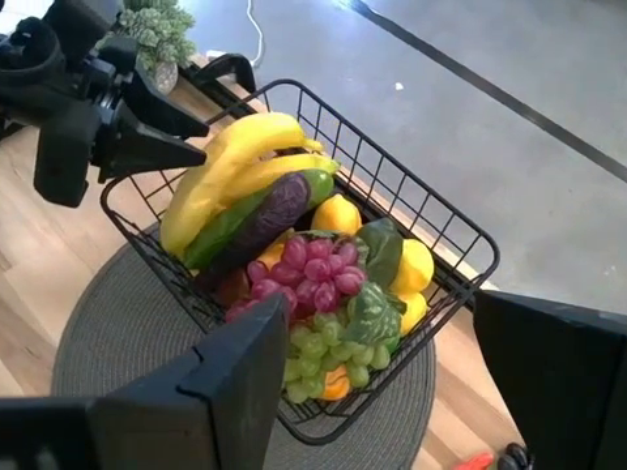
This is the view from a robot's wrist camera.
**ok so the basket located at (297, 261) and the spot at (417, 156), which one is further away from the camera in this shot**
the spot at (417, 156)

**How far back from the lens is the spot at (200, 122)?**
38.2 cm

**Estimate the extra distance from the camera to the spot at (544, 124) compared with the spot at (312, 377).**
139.0 cm

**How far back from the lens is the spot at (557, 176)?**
159.1 cm

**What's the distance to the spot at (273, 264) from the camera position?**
36.0 cm

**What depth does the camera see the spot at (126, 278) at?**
47.0 cm

